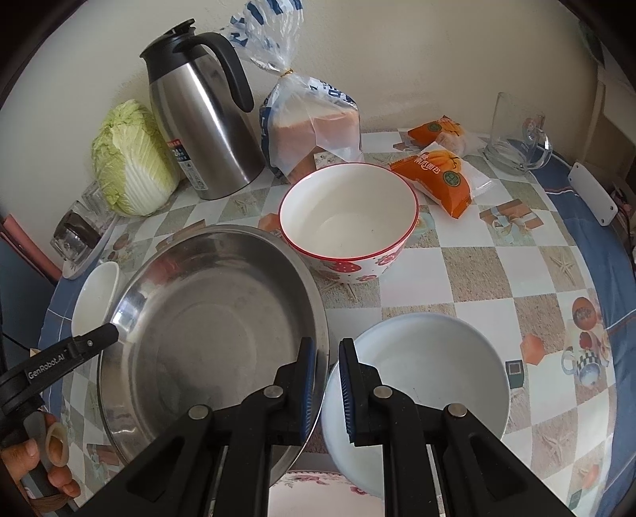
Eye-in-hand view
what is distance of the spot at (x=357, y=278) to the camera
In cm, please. Roughly 19.1cm
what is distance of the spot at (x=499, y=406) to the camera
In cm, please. Roughly 10.2cm
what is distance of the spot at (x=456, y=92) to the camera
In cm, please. Roughly 27.6cm
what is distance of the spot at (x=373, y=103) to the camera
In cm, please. Roughly 32.6cm
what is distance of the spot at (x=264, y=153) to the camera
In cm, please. Roughly 26.8cm
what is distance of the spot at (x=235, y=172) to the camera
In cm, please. Roughly 31.1cm
